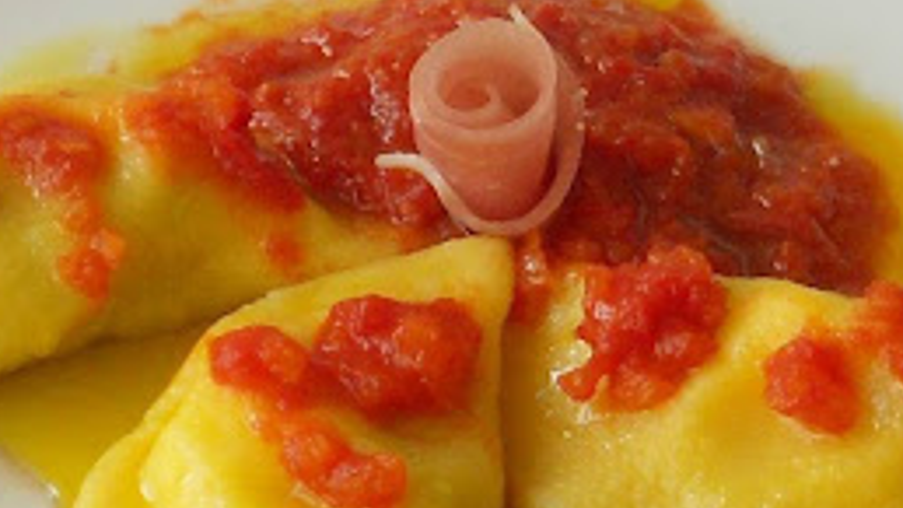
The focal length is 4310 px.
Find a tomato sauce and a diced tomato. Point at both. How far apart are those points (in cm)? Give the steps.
Tomato sauce: at (638, 124), depth ≈ 53.2 cm
Diced tomato: at (645, 327), depth ≈ 51.2 cm
Difference across the image ≈ 2.3 cm
Depth difference = 53.2 - 51.2 = 2.0 cm
Distance = √(difference across the image² + depth difference²) = √(2.3² + 2.0²) = 3.0 cm
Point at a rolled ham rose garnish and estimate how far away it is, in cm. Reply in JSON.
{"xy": [495, 127], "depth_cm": 51.8}
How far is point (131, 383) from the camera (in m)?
0.53
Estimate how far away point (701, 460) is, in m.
0.50
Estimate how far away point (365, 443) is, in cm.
50.5
